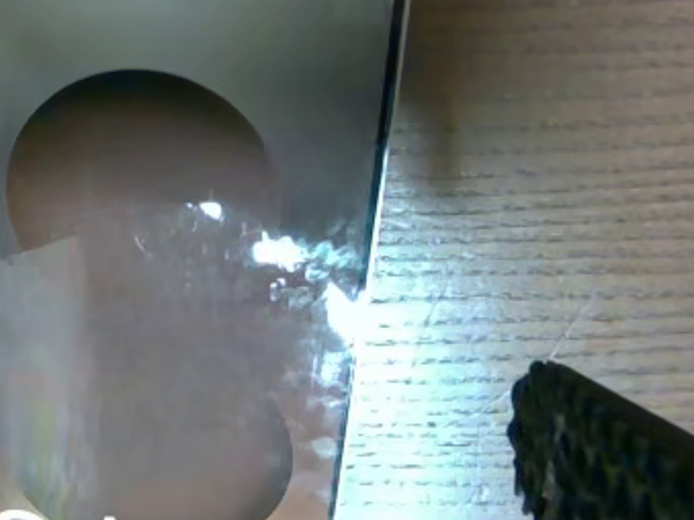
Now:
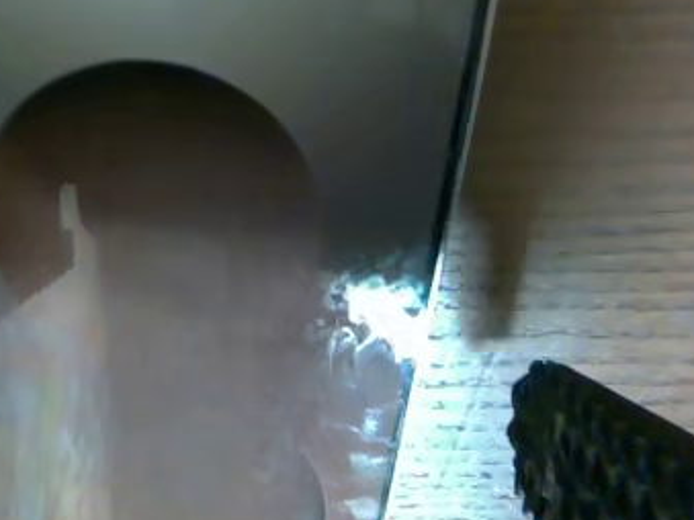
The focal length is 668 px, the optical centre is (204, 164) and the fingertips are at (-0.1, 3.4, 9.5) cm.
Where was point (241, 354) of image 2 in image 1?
[218, 312]
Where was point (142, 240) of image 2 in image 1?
[135, 218]
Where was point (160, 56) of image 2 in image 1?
[153, 66]
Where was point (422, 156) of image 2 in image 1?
[356, 144]
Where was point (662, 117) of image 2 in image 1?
[549, 114]
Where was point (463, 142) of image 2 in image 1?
[387, 137]
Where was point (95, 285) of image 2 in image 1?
[97, 255]
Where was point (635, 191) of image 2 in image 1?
[534, 174]
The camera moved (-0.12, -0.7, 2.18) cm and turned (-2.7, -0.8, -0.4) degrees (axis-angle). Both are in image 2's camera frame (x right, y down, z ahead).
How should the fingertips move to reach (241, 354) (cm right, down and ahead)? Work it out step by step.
In image 1: (218, 312)
Lens distortion: small
Without the rotation = (218, 312) rotated by (2.7, 0.8, 0.4) degrees = (226, 279)
Disparity in y = 279 - 354 = -75 px
Pixels from centre = 279 - 164 = 115 px
Depth = (focal length · move down - pixels from centre · move ahead) / disparity = (668 · (-0.7) - 115 · 2.18) / (-75) = (-467.6 - 250.7) / (-75) = -718.3 / (-75) = 9.6 cm
Right of the camera = (x - centre x) · depth / focal length = (241 - 204) · 9.6 / 668 = 0.5 cm
Down from the camera = (y - centre y) · depth / focal length = (354 - 164) · 9.6 / 668 = 2.7 cm
From the fingertips = (right, down, depth) - fingertips = (0.5, 2.7, 9.6) - (-0.1, 3.4, 9.5) = (0.6, -0.7, 0.1) cm
Would the fingertips close on that exact spot? yes
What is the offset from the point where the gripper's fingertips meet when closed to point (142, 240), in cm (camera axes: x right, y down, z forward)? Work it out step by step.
In image 1: (135, 218)
Lens distortion: small
Without the rotation = (135, 218) rotated by (2.7, 0.8, 0.4) degrees = (144, 186)
Disparity in y = 186 - 240 = -54 px
Pixels from centre = 186 - 164 = 22 px
Depth = (focal length · move down - pixels from centre · move ahead) / disparity = (668 · (-0.7) - 22 · 2.18) / (-54) = (-467.6 - 47.96) / (-54) = -515.56 / (-54) = 9.5 cm
Right of the camera = (x - centre x) · depth / focal length = (142 - 204) · 9.5 / 668 = -0.9 cm
Down from the camera = (y - centre y) · depth / focal length = (240 - 164) · 9.5 / 668 = 1.1 cm
From the fingertips = (right, down, depth) - fingertips = (-0.9, 1.1, 9.5) - (-0.1, 3.4, 9.5) = (-0.8, -2.3, 0.0) cm
Would the fingertips close on that exact spot? no
